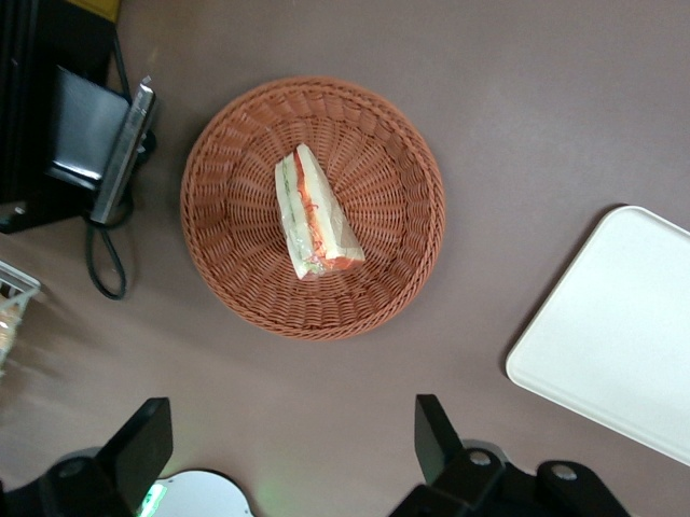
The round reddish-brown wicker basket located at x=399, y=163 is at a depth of 18.6 in.
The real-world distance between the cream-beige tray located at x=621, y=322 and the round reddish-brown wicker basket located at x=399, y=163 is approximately 13.9 in.
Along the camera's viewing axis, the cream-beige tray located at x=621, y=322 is 20.9 in out.
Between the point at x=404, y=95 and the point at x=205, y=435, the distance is 21.7 in.
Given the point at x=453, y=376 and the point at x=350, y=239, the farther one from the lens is the point at x=453, y=376.
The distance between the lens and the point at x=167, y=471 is 25.6 in.
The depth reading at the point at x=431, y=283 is 21.0 in.
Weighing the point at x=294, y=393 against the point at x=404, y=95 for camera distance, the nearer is the point at x=404, y=95.
